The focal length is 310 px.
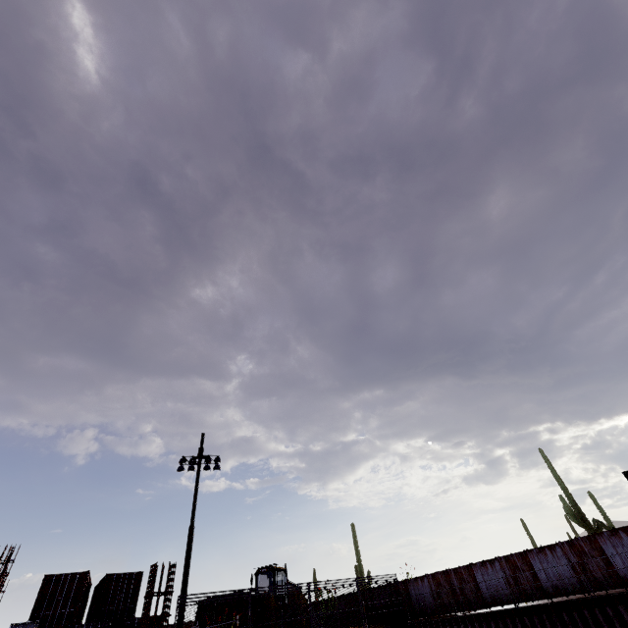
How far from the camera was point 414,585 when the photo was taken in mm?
23875

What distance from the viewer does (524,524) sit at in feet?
136

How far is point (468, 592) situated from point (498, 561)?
3188 millimetres

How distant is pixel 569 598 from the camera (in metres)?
17.5

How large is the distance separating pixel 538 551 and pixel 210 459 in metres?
21.3

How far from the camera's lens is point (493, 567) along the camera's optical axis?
2025cm

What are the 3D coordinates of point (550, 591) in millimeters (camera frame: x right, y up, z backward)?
(13372, -15642, -17719)

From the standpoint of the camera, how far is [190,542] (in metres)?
17.9

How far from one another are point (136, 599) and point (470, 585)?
75.8 feet

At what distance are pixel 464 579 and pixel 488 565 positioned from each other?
2130 mm

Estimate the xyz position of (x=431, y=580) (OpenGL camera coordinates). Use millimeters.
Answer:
(8595, -19527, -23016)

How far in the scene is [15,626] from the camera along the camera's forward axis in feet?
54.5

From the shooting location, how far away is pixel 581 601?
15.0m

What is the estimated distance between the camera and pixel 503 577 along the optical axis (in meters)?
19.6

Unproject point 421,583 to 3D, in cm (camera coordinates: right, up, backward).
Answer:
(805, -2017, -2352)

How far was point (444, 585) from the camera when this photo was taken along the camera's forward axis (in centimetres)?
2225

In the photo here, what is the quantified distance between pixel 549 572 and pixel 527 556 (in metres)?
1.16
